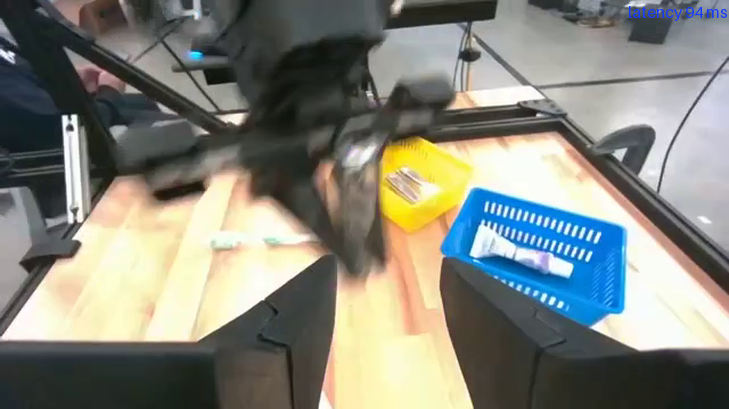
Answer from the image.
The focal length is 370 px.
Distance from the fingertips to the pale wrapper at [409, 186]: 38.8 cm.
